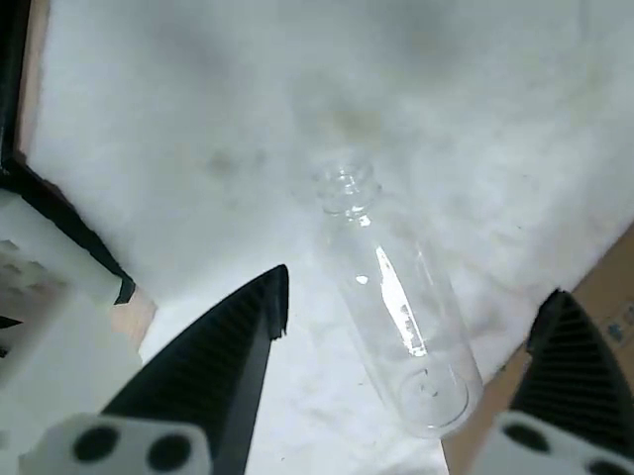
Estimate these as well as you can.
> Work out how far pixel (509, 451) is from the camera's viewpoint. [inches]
2.8in.
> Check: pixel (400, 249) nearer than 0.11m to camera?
No.
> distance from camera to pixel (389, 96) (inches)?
6.3in.
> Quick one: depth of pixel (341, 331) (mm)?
201mm.
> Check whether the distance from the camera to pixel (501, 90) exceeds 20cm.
No.
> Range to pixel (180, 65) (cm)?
15.1cm.
